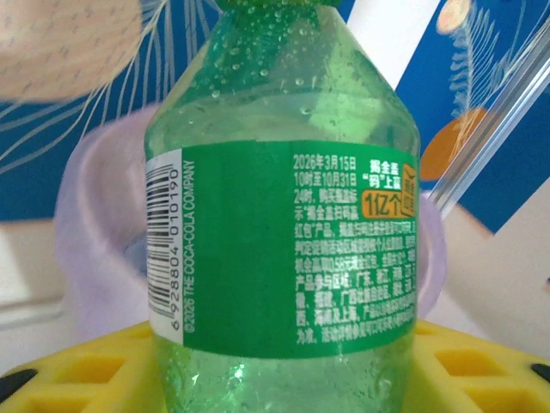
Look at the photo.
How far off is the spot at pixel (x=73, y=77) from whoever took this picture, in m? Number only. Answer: 0.299
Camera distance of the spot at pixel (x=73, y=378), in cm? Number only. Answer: 6.6
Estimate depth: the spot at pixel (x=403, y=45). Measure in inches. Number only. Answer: 16.9
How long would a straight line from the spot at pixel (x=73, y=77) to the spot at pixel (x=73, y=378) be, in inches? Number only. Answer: 12.2
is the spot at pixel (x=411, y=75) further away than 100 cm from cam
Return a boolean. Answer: False
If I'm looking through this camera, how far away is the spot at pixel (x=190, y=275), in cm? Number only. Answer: 6.0
